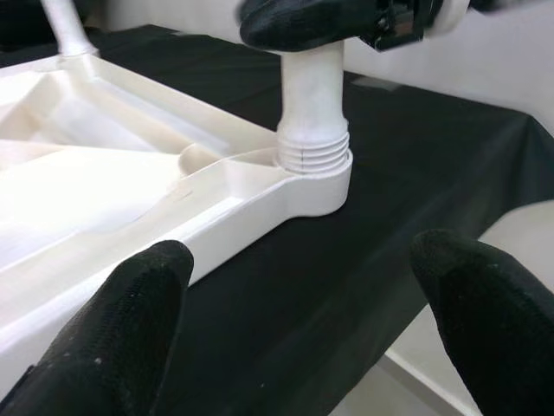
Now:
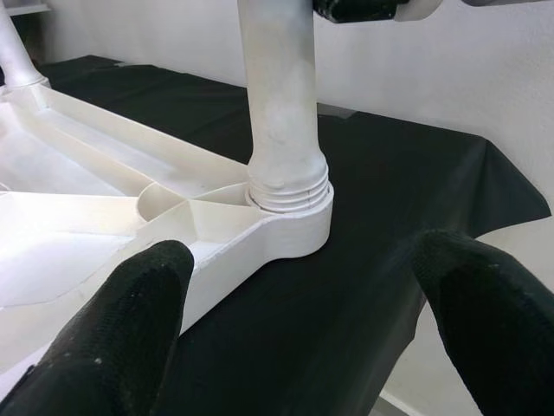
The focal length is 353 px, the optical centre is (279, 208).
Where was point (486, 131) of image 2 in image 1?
[531, 107]
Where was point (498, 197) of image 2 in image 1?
[534, 174]
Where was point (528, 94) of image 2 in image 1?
out of view
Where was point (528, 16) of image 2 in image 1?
out of view
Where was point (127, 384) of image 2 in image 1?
on the gripper
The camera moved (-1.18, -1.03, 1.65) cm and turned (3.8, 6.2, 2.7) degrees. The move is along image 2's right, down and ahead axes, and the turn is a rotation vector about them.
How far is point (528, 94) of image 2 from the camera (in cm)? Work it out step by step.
Match in image 1: out of view, so can't triangulate
Depth ≈ 35.6 cm
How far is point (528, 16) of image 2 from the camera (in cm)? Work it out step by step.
Match in image 1: out of view, so can't triangulate
Depth ≈ 33.0 cm
